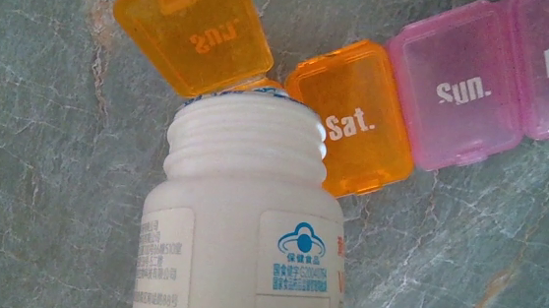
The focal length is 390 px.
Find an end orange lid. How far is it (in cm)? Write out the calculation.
Pixel: (347, 83)
Opposite edges: (330, 53), (377, 189)
Size in pixels = √((377 − 330)² + (189 − 53)²) = 144 px
Physical size ≈ 4.1 cm
Depth = focal length × physical size / size in pixels = 390 × 4.1 / 144 = 11.1 cm
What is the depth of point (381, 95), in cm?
10.5
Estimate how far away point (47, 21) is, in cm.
13.6
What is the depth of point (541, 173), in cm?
12.5
